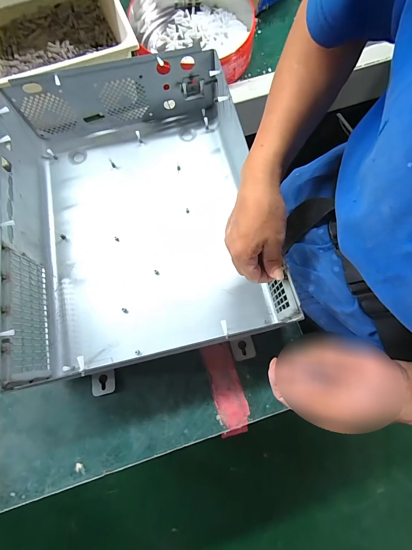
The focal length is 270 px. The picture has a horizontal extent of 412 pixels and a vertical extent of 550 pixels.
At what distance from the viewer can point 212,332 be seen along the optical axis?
0.390 metres

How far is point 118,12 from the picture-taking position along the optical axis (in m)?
0.426

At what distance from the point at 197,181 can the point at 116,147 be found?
0.160 m

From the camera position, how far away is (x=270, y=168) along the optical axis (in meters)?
0.247

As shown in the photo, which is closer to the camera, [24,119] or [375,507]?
[24,119]

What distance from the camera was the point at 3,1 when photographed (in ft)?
1.356

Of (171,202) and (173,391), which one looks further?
(171,202)

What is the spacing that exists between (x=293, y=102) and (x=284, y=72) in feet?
0.104

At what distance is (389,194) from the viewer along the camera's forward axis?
170 millimetres

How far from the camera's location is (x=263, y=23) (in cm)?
56.6

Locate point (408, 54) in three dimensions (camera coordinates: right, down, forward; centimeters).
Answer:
(12.6, -13.7, 16.1)

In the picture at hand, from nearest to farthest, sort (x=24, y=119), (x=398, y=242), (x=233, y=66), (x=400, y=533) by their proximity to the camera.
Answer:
(x=398, y=242), (x=24, y=119), (x=233, y=66), (x=400, y=533)

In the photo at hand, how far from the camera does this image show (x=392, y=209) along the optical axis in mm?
172

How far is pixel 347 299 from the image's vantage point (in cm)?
29.0

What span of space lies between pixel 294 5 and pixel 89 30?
1.479ft

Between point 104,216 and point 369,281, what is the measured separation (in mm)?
382

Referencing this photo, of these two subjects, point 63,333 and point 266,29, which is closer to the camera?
point 63,333

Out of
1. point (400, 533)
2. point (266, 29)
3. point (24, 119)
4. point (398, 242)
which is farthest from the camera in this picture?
point (400, 533)

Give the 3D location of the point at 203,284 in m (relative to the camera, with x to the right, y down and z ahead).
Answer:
(-0.003, 0.014, 0.410)

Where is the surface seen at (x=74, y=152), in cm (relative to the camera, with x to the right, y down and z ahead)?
(-23.0, -21.5, 47.1)

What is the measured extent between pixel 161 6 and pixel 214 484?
138.6 centimetres

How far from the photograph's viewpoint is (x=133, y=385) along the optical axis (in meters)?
0.379

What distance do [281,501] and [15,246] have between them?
1118 millimetres
